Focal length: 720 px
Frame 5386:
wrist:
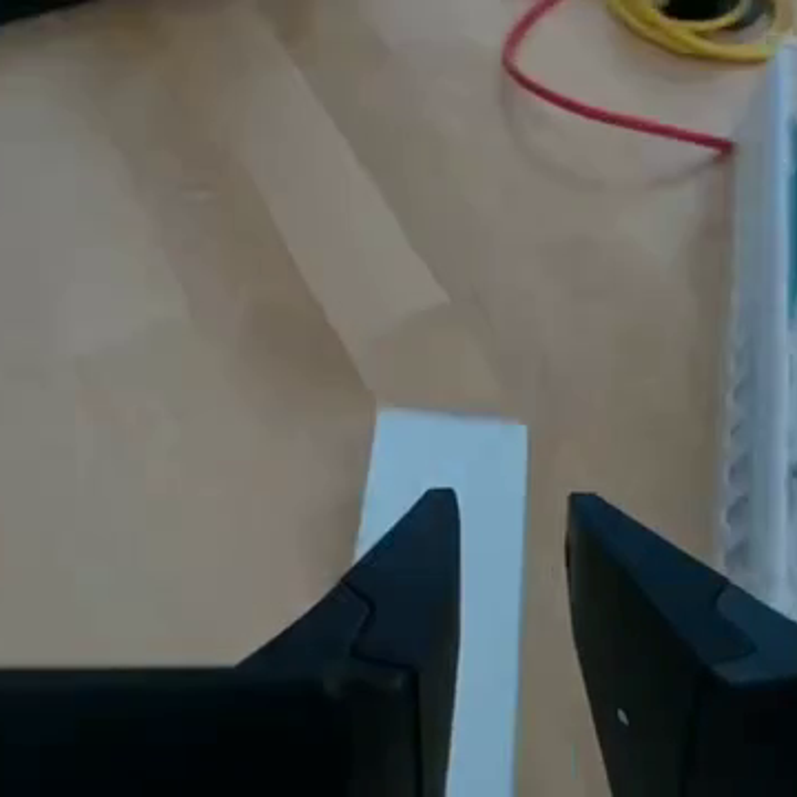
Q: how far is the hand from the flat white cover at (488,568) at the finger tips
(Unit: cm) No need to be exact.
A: That's about 11 cm.
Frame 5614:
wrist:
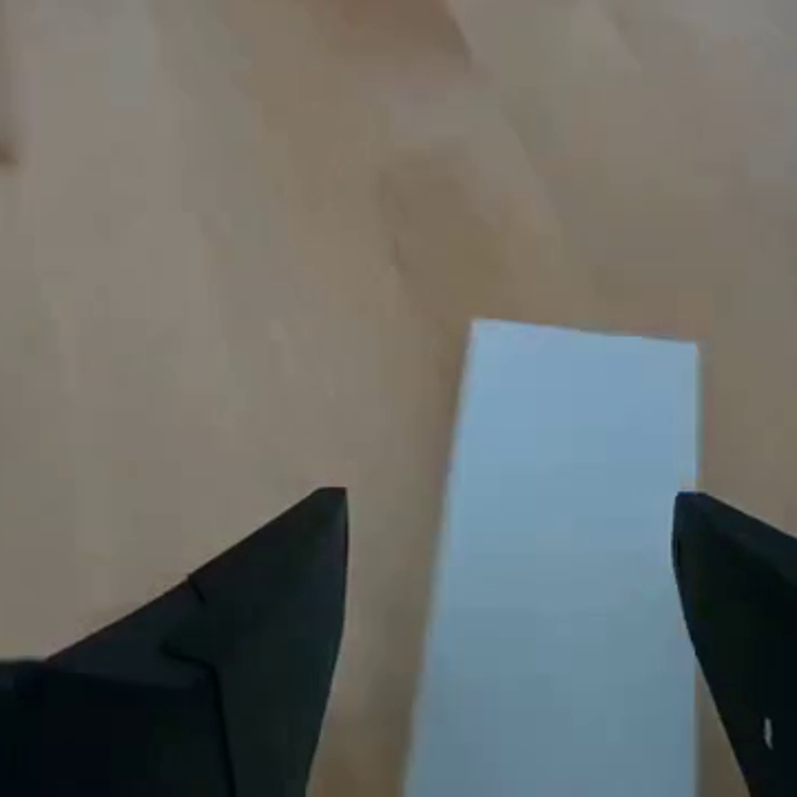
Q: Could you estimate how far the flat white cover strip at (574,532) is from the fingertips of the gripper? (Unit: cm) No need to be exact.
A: 4 cm, roughly.
